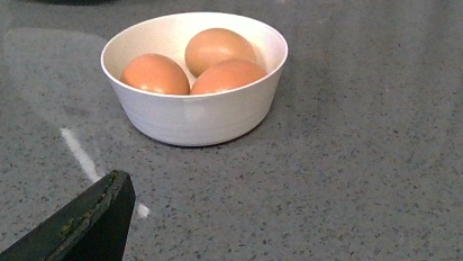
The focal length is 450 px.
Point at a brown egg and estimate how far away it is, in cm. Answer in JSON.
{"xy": [153, 72], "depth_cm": 27.3}
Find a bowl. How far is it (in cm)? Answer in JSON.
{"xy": [208, 118], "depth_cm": 25.5}
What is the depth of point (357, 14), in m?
0.476
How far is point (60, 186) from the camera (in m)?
0.248
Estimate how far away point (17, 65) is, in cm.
36.6
